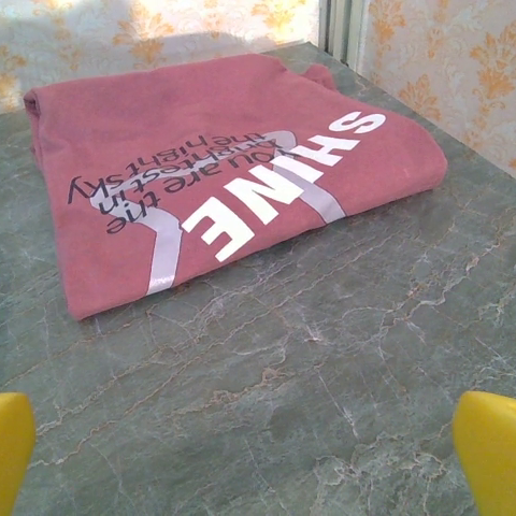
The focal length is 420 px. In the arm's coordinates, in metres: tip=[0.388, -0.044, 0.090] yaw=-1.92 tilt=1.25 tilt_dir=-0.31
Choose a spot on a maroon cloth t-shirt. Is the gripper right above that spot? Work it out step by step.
Maroon cloth t-shirt: pixel (181, 169)
Going straight down, the gripper lands at: (266, 508)
Error right in the image ~ -0.041 m
Error up in the image ~ 0.168 m
Image right, in the arm's axes = (cos(yaw), sin(yaw)) = (cos(-1.92), sin(-1.92)) = (-0.342, -0.940)
Image up, in the arm's axes = (-sin(yaw), cos(yaw)) = (0.940, -0.342)
Move = error right * image right + error up * image up = -0.041 * (-0.342, -0.940) + 0.168 * (0.940, -0.342) = (0.172, -0.019) m
New position = tip + move = (0.388, -0.044) + (0.172, -0.019) = (0.560, -0.063) m
Length of the move = sqrt(0.172**2 + (-0.019)**2) = 0.173 m
Lined up (within 0.02 m)? 0.173 >= 0.02, so no
